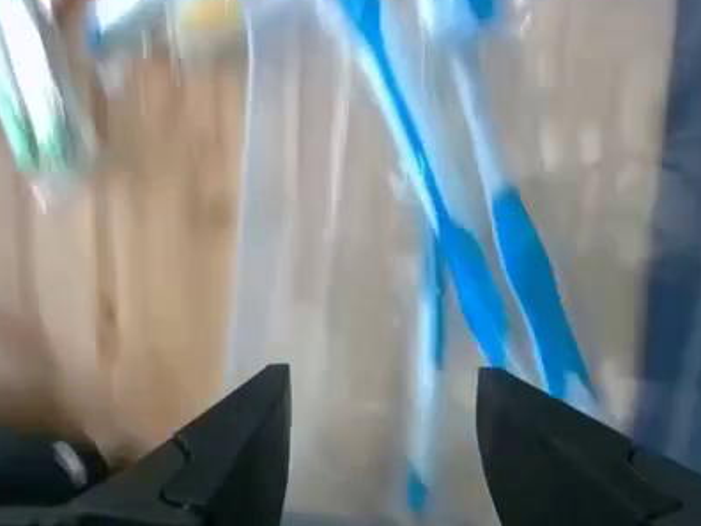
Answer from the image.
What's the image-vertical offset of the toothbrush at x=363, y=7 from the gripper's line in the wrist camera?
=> Up: 8.1 cm.
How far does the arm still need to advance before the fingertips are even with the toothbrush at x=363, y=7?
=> 11.5 cm.
